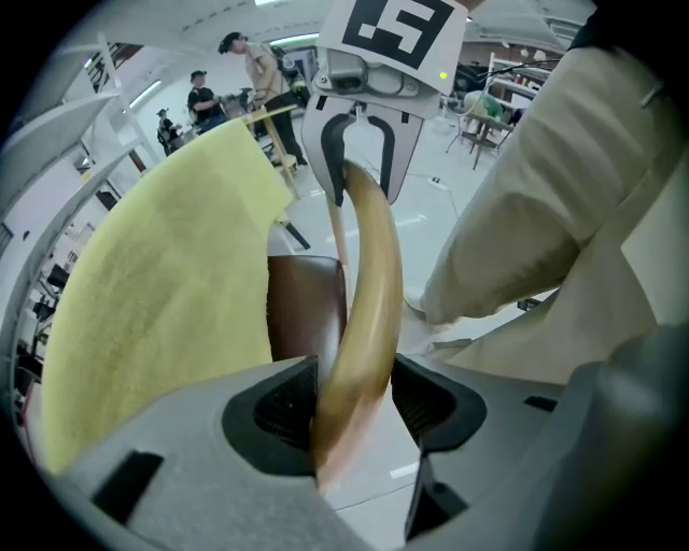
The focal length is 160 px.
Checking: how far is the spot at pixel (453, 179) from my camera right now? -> 53.0 in
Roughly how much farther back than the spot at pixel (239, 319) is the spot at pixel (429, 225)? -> 34.7 in
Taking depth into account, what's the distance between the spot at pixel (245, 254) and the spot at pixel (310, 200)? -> 48.0 in
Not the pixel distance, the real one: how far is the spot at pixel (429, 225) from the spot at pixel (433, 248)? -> 8.0 in
